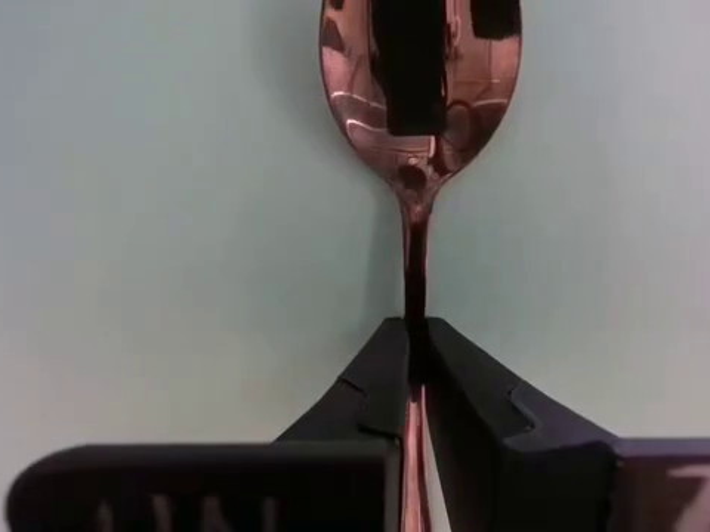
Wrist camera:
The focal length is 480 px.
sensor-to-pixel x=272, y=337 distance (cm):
10.9
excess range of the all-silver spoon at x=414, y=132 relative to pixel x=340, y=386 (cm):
2.1
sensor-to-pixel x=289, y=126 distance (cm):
10.2
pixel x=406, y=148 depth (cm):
9.5
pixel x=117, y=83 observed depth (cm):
10.2
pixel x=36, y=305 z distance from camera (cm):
11.0
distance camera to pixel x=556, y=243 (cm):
10.3
